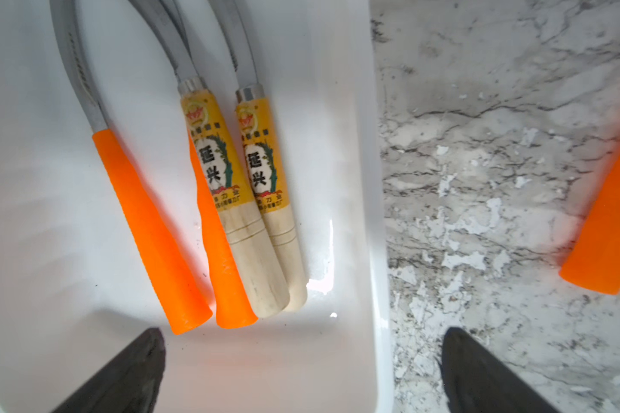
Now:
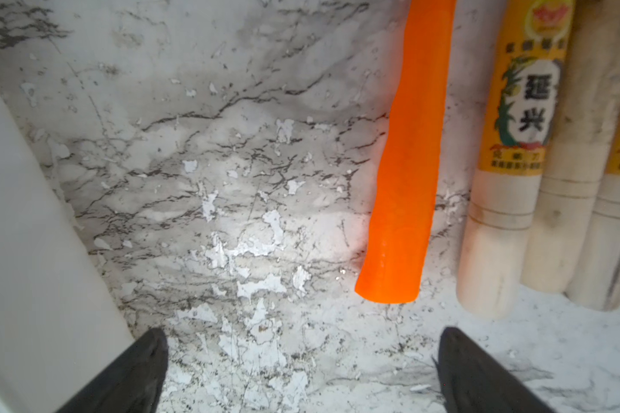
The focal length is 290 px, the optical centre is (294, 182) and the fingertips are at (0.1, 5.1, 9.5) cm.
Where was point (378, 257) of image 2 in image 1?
[591, 251]
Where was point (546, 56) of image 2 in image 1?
out of view
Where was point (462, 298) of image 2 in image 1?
out of view
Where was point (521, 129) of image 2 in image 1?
out of view
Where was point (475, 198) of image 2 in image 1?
out of view
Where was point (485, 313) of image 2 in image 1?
out of view
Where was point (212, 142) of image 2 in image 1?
[466, 135]
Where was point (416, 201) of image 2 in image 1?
out of view
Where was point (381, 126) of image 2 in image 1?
[609, 146]
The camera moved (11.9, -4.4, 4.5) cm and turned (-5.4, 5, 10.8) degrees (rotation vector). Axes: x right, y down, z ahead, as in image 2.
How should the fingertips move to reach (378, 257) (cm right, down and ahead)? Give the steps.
Match in image 1: (591, 251)
Lens distortion: small
Without the rotation = (591, 251) rotated by (5.4, -5, -10.8) degrees = (546, 169)
Parallax in x = 546 - 378 = 168 px
Pixels from centre = 546 - 294 = 252 px
Depth = (focal length * move right - pixels from centre * move ahead) / parallax = (290 * 11.9 - 252 * 4.5) / 168 = (3451 - 1134) / 168 = 2317 / 168 = 13.8 cm
Right of the camera: about 4.0 cm
Down from the camera: about 3.3 cm
Offset = (right, down, depth) - fingertips = (4.0, 3.3, 13.8) - (0.1, 5.1, 9.5) = (3.9, -1.8, 4.3) cm
If I closed now, would that point be between the fingertips? no
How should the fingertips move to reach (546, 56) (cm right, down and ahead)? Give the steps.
Match in image 1: out of view, so can't triangulate
Estimated depth: about 10.3 cm
Right of the camera: about 9.0 cm
Down from the camera: about -4.2 cm
Offset = (right, down, depth) - fingertips = (9.0, -4.2, 10.3) - (0.1, 5.1, 9.5) = (8.9, -9.3, 0.8) cm
If I closed now, would that point be between the fingertips? no
